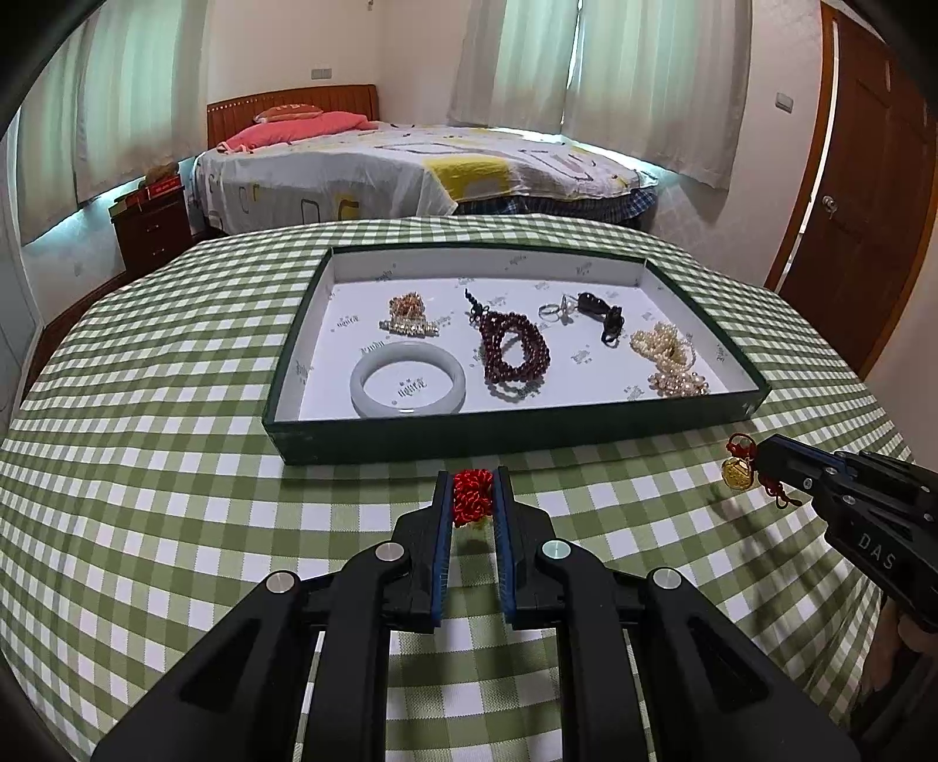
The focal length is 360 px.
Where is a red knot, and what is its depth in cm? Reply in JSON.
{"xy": [472, 497], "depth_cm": 12.2}
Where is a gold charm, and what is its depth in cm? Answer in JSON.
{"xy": [737, 473], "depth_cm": 15.7}
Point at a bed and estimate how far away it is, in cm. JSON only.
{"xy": [410, 170], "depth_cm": 53.7}
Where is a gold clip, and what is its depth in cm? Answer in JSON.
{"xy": [408, 314], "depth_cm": 26.7}
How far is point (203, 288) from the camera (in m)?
0.306
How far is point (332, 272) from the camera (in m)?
0.296
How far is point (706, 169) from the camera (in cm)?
115.1
